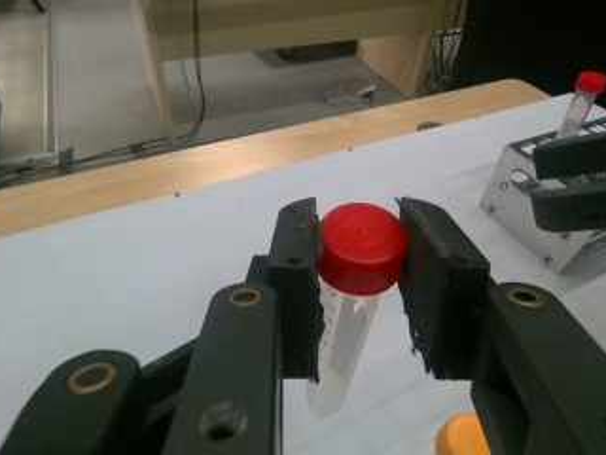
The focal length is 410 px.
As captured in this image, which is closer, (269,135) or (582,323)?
(582,323)

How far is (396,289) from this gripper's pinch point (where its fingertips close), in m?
0.236

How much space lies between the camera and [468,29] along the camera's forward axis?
142.1 cm

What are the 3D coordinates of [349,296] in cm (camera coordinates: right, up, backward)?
(1.2, -1.7, -10.2)

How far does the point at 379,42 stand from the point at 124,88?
4.315ft

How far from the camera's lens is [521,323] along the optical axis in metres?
0.065

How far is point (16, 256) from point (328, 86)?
6.473 ft

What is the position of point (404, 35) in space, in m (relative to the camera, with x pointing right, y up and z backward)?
(0.449, 0.851, -1.800)

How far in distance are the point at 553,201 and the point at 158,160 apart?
0.412 m

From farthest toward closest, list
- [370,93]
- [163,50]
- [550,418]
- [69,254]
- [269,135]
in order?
[370,93], [163,50], [269,135], [69,254], [550,418]

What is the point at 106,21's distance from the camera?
2.687 m

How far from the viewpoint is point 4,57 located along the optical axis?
2219mm

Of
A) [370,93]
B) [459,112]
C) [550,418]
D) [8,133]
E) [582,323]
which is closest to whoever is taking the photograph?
[550,418]

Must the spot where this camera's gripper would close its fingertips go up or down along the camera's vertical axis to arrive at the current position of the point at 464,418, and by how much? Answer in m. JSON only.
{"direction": "down", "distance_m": 0.060}

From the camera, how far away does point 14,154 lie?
5.268 feet

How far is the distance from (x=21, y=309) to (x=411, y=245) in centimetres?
32.1

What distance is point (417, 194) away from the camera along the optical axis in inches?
16.75

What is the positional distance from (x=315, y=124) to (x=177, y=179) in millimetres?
202

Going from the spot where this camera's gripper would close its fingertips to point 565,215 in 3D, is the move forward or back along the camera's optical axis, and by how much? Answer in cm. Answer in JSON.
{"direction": "forward", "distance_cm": 9.0}

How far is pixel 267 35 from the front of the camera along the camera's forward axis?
154.0 centimetres

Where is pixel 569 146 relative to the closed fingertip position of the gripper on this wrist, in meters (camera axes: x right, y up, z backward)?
(0.147, 0.056, -0.127)

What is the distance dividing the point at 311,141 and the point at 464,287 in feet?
1.520

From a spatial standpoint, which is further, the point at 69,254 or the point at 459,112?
the point at 459,112

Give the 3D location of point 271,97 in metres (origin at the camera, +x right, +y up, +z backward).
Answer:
(-0.151, 0.633, -2.010)

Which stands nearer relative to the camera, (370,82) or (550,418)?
(550,418)

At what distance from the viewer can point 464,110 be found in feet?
1.971

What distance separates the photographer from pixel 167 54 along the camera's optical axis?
144.4 centimetres
